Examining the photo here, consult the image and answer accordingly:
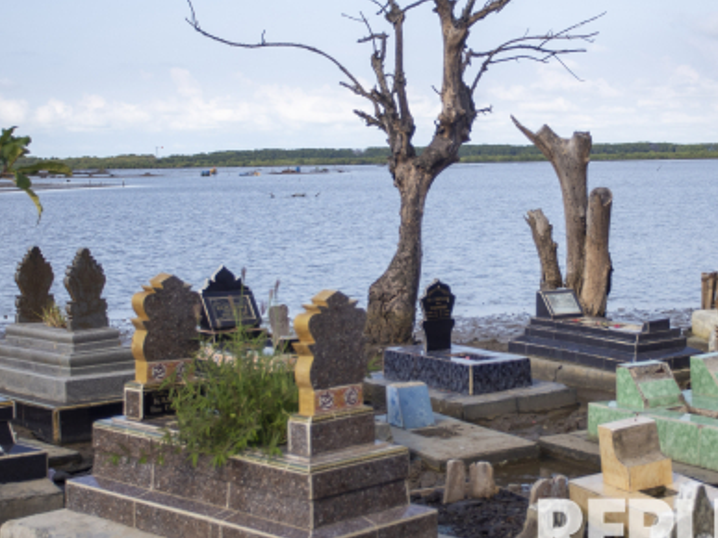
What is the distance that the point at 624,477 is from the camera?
273 inches

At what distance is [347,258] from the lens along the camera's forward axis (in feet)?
130

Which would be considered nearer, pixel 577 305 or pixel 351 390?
pixel 351 390

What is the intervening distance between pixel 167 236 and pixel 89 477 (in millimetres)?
46700

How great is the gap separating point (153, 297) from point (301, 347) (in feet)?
4.35

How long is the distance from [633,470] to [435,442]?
11.7ft

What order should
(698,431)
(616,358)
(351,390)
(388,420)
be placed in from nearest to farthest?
(351,390), (698,431), (388,420), (616,358)

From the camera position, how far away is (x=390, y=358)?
13559 mm

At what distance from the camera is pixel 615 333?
532 inches

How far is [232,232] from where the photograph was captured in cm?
5548

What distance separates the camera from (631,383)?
9805 mm

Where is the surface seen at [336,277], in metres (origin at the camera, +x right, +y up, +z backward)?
(-0.61, -0.24, -32.82)

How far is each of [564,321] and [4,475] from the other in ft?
26.8

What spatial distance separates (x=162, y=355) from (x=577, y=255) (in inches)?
426

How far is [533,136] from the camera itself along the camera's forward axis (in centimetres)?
1819

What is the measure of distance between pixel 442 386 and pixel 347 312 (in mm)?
6674

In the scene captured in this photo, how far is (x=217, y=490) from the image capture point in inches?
246

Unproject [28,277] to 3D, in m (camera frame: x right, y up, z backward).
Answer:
(-3.62, -0.09, -12.84)

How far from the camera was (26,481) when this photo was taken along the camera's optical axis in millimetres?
8054

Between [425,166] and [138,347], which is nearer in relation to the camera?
[138,347]

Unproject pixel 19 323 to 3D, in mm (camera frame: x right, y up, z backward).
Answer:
(-3746, -608, -12933)

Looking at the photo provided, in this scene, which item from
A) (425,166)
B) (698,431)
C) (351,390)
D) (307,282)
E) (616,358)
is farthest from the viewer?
(307,282)

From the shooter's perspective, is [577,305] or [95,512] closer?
[95,512]
